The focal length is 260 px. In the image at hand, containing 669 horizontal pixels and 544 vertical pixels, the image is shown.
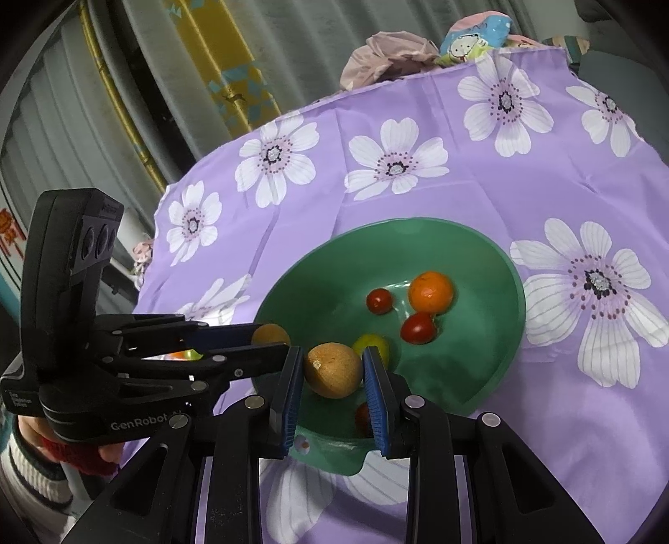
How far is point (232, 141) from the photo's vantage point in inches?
24.04

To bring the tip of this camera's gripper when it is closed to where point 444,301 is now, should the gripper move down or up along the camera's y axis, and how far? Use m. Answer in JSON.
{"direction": "up", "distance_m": 0.023}

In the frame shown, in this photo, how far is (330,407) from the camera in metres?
0.19

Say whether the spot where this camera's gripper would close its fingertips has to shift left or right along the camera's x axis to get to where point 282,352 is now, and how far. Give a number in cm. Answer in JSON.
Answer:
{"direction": "left", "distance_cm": 3.1}

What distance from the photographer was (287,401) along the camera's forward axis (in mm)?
79

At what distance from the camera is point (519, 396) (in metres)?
0.14

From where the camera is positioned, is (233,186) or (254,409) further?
(233,186)

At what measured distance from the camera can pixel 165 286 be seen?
0.58 meters

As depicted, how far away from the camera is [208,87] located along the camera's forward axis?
0.75 m

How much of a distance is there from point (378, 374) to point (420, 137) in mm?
564

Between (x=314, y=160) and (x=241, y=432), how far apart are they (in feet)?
1.95

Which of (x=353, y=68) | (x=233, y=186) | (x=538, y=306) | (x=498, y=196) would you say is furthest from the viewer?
(x=233, y=186)

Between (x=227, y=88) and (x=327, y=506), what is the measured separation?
1.20 meters

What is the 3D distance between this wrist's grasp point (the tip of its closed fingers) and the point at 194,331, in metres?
0.09

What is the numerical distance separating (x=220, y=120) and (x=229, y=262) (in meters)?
0.83

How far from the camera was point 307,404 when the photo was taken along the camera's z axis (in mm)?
186

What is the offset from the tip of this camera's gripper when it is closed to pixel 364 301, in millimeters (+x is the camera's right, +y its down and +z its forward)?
(32, -22, 144)

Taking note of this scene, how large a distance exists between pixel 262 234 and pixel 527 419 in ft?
1.77

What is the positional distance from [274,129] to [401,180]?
1.182 ft

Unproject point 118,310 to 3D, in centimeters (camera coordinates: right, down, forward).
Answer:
(-188.3, 20.3, 166.7)

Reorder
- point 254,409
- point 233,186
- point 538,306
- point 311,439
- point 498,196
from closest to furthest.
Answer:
1. point 254,409
2. point 311,439
3. point 538,306
4. point 498,196
5. point 233,186

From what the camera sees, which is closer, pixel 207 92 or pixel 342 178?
pixel 342 178

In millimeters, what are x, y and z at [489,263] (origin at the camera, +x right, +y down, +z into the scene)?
(120, -18, 172)

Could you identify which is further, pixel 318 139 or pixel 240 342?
pixel 318 139

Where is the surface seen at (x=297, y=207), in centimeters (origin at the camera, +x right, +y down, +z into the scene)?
(-8.2, -18.0, 56.1)

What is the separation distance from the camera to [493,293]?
176 millimetres

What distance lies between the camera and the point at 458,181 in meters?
0.40
